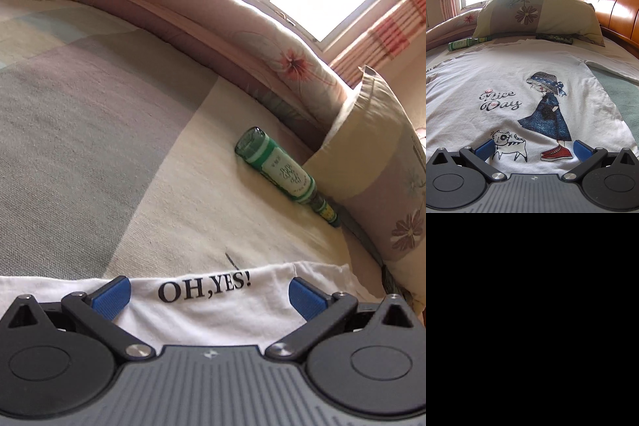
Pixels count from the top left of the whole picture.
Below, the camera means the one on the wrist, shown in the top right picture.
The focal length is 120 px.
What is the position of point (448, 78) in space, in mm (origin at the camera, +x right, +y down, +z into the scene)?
(-233, -81, 276)

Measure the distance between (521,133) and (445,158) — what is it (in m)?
0.105

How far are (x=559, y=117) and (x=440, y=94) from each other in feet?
0.862

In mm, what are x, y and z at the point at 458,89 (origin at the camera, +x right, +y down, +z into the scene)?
(-159, -38, 226)

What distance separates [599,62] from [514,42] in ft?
1.096

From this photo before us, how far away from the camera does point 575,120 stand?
17.2 centimetres

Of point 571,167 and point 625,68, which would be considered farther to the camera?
point 625,68

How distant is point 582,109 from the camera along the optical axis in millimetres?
187

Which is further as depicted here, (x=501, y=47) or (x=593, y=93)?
(x=501, y=47)

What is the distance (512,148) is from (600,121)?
135 mm

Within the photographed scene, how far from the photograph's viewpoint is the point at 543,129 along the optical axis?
0.530ft

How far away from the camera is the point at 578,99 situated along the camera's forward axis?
20.2 cm

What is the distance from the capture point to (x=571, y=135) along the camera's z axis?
6.06 inches

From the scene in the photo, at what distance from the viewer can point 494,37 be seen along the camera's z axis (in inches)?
20.68

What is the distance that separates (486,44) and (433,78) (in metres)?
0.278

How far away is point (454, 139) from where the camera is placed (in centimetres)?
14.6

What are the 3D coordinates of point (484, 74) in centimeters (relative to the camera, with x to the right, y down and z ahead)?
(-11.4, -7.6, 26.4)

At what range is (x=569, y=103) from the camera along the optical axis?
0.642 ft

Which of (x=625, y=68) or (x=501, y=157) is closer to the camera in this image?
(x=501, y=157)

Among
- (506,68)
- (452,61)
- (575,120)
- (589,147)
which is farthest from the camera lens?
(452,61)

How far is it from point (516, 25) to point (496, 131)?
0.536 meters

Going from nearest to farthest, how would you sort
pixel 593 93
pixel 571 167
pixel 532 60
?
1. pixel 571 167
2. pixel 593 93
3. pixel 532 60

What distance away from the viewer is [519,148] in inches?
5.59
